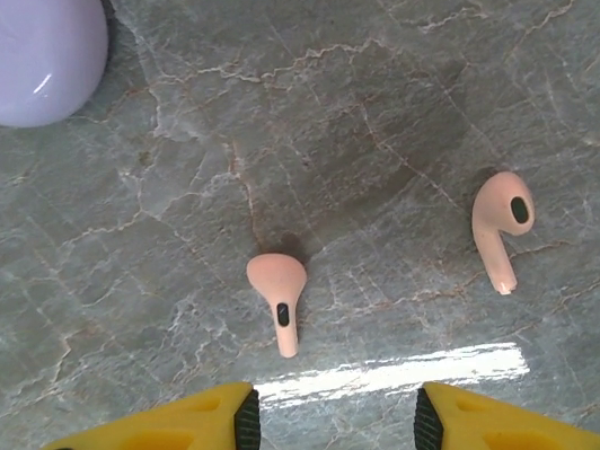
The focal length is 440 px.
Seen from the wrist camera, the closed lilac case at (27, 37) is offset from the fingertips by 71 mm left.
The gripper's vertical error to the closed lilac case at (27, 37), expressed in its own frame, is 70 mm up.
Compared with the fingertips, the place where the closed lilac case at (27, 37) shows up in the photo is higher.
